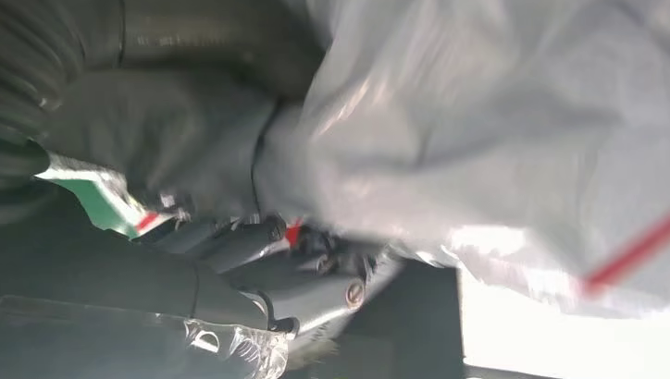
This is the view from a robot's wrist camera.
A string stretched from pixel (292,371) to pixel (332,348) would measure 3 cm.
The range from the camera to pixel (421,374) is 25 cm.
The distance from pixel (346,332) to pixel (421,374) is 5 cm.
The range from the camera to pixel (332,348) is 26 cm.
The z-distance from the camera to pixel (292,371) is 25 cm.
In this image, the depth of pixel (346,332) is roughly 27 cm.
